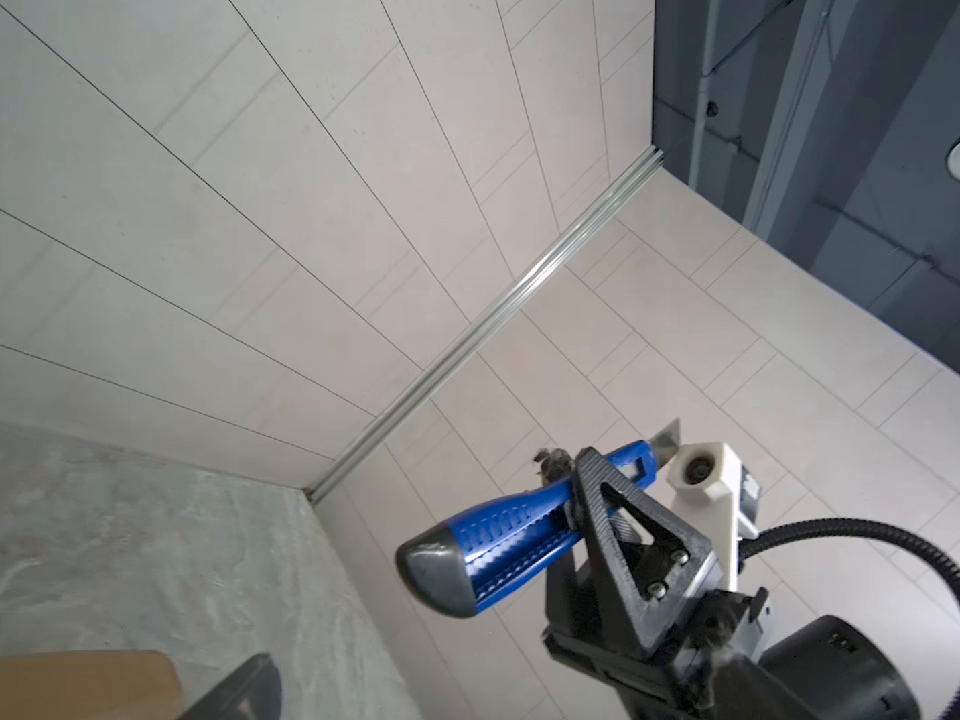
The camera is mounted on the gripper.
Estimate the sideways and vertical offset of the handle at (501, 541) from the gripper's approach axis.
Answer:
Right 0.4cm; down 2.8cm
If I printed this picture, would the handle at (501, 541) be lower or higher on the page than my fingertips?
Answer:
Higher
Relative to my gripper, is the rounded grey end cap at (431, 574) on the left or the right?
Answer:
Left
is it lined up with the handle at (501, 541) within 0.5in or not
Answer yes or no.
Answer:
No
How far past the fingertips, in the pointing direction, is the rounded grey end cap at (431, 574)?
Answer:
~5.6cm
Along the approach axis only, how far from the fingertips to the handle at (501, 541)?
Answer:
~7.1cm
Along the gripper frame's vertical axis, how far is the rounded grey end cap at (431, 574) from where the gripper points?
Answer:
Down 2.8cm
